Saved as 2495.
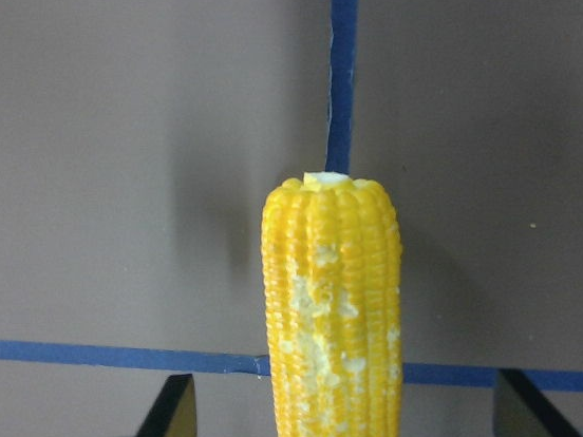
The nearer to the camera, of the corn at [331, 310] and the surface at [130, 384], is the corn at [331, 310].
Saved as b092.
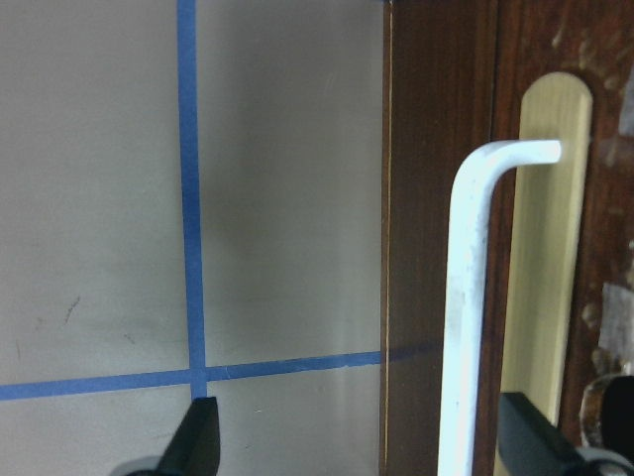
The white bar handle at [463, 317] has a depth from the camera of 0.154 m.
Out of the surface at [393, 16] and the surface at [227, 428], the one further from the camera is the surface at [227, 428].
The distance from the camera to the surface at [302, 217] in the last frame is 0.296 m.
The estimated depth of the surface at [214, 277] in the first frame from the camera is 0.218 m.
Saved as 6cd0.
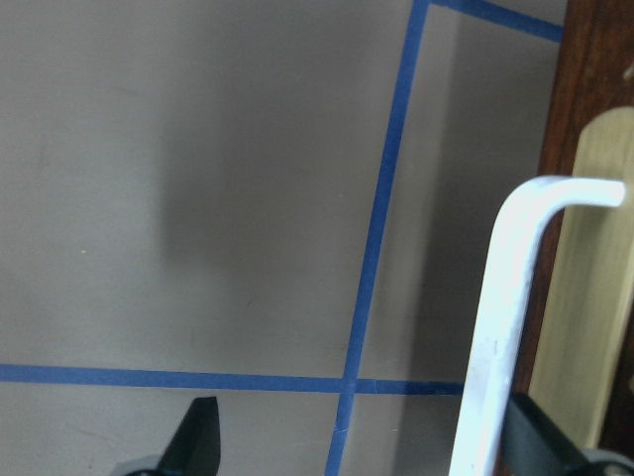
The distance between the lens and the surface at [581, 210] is 0.139 m.
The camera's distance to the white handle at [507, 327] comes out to 0.127 m.
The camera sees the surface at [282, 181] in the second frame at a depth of 0.288 m.
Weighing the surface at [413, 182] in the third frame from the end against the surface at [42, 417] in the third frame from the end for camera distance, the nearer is the surface at [413, 182] in the third frame from the end.
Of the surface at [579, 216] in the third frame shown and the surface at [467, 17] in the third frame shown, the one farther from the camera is the surface at [467, 17] in the third frame shown.
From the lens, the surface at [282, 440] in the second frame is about 0.327 m away.
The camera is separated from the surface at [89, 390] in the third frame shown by 0.256 m.
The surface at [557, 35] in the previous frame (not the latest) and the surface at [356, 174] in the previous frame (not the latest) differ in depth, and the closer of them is the surface at [557, 35] in the previous frame (not the latest).
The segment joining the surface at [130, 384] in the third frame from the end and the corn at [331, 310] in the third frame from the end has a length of 0.122 m.
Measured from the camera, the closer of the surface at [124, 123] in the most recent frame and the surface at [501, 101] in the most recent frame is the surface at [124, 123] in the most recent frame.
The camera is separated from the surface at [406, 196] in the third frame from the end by 0.204 m.
